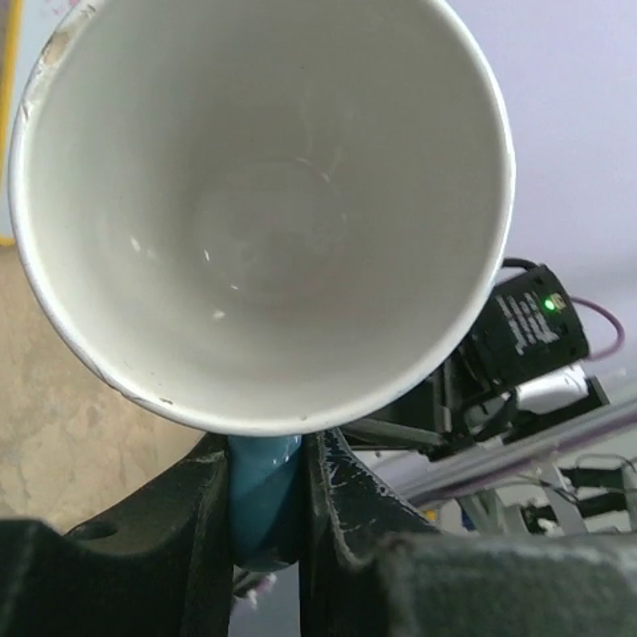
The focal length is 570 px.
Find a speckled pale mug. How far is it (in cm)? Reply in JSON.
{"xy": [262, 158], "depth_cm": 13.4}
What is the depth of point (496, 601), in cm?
3.1
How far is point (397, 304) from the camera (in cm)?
11.0
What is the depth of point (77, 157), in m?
0.098
